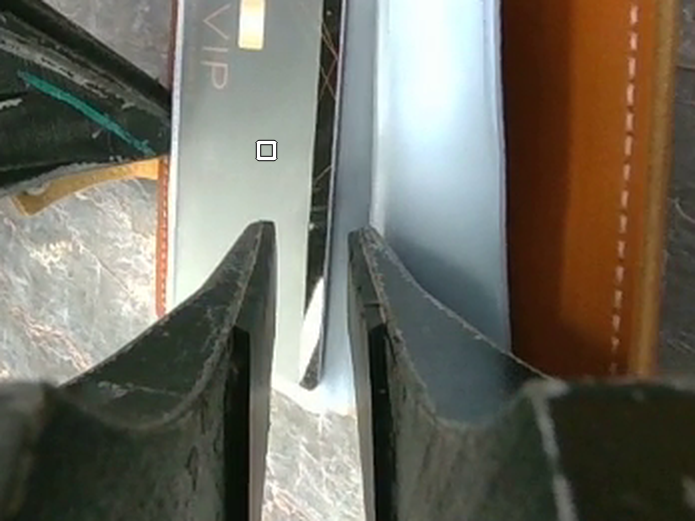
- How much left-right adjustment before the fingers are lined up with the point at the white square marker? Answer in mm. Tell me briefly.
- Estimate: 9 millimetres left.
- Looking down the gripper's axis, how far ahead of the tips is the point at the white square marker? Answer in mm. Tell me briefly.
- About 22 millimetres, forward only.
